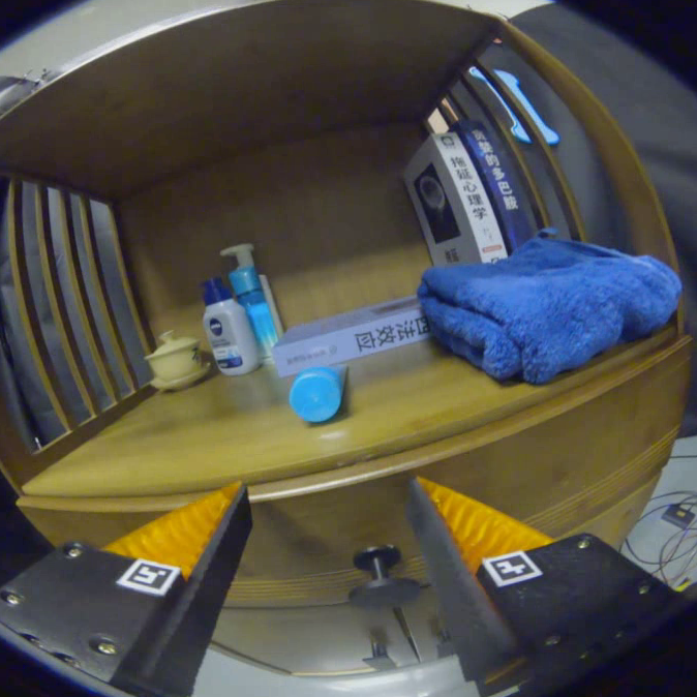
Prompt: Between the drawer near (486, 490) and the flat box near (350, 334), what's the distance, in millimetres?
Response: 214 millimetres

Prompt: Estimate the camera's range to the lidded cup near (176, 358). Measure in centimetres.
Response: 40.0 centimetres

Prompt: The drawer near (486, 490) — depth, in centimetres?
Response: 14.8 centimetres

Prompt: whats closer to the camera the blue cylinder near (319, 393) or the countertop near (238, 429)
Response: the blue cylinder

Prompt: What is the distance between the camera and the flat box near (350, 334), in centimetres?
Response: 32.5 centimetres

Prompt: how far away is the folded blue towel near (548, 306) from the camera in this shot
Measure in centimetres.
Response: 14.5 centimetres

